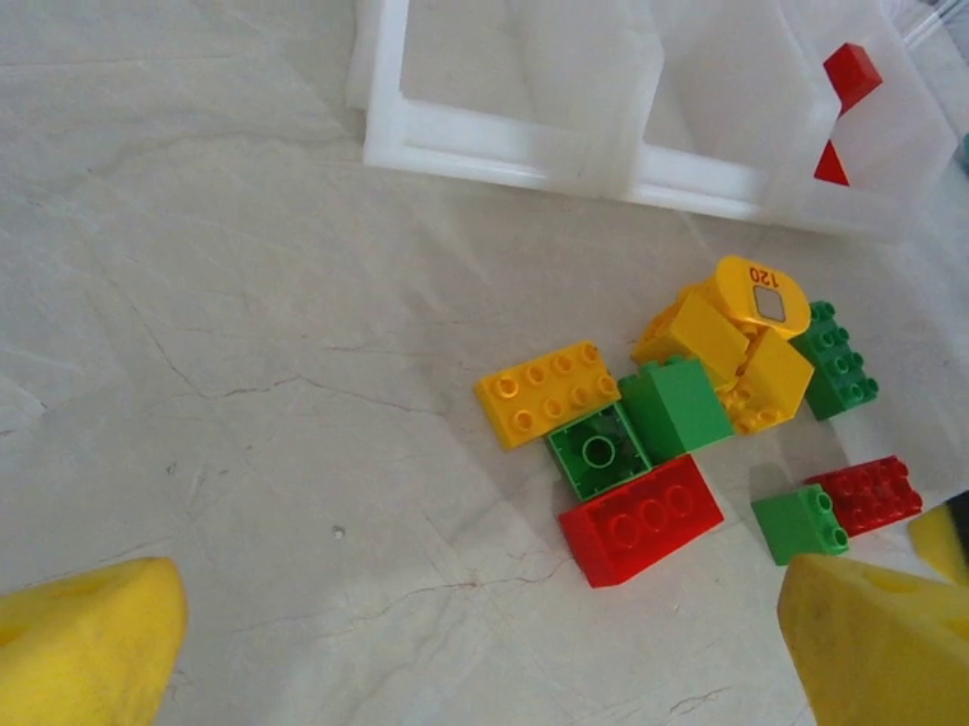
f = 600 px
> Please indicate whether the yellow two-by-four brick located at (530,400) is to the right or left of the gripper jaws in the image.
Right.
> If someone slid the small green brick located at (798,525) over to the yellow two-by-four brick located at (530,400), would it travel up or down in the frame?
Up.
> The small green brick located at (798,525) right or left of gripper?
Right.
